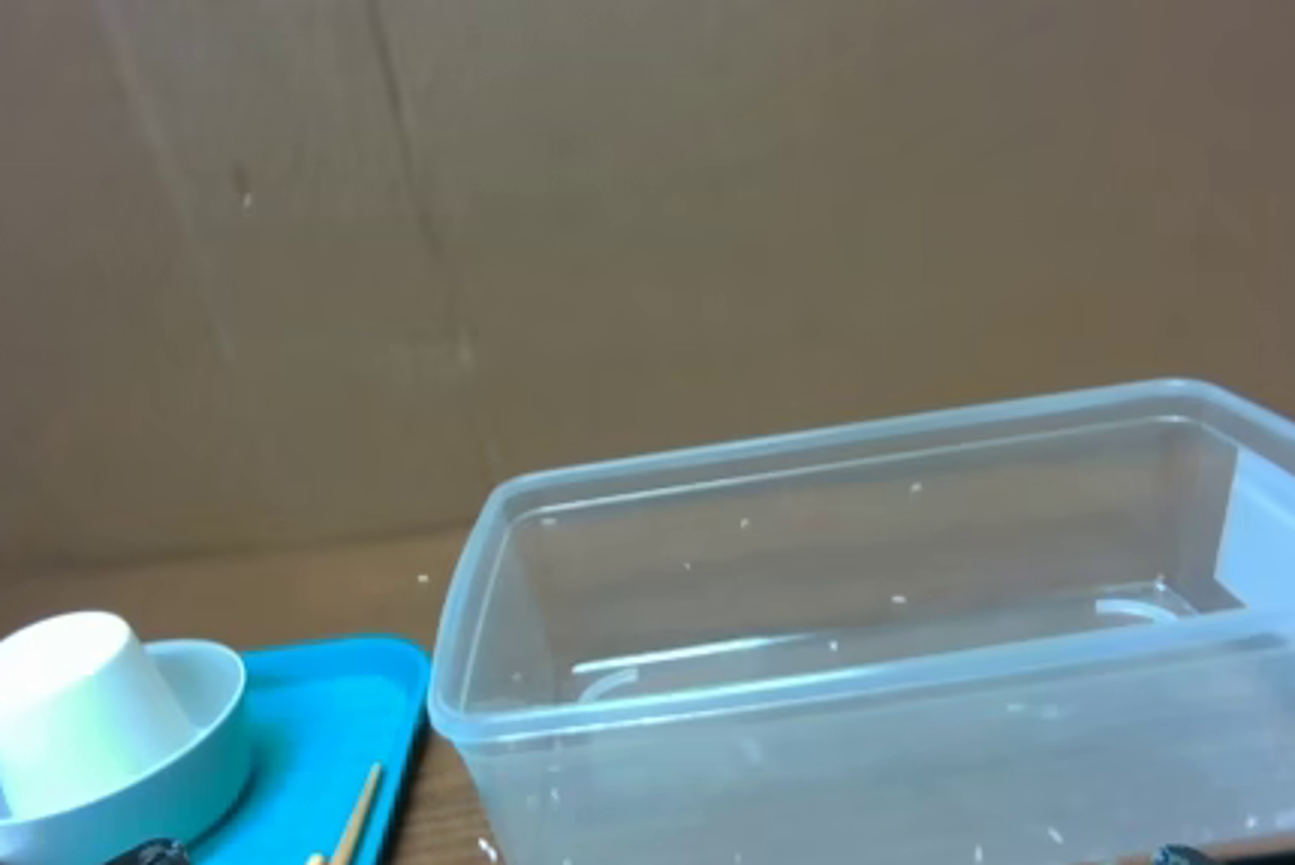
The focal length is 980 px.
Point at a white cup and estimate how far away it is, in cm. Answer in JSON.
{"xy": [79, 712], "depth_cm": 36.0}
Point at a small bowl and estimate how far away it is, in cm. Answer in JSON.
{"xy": [52, 845], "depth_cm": 35.1}
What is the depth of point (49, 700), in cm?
35.5
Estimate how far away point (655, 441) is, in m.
0.624
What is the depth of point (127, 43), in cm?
52.5
